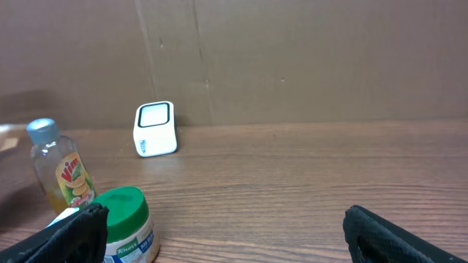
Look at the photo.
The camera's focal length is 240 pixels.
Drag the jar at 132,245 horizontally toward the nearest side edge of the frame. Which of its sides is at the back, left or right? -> Right.
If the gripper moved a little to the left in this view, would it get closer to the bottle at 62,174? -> Yes.
